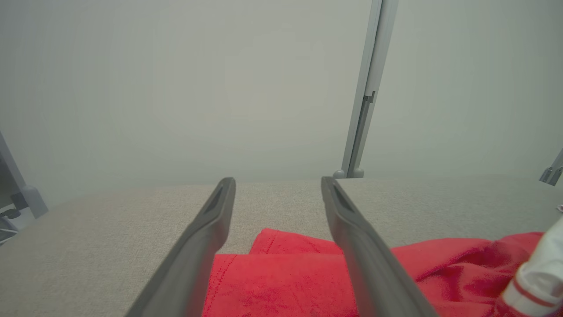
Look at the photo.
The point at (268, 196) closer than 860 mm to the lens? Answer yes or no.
Yes.
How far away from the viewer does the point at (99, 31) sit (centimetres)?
45.9 cm.
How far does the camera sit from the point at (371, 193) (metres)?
0.383 m.
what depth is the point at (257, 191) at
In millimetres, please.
382 mm.
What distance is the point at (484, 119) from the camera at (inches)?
29.5 in.
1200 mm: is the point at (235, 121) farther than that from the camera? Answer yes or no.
No.
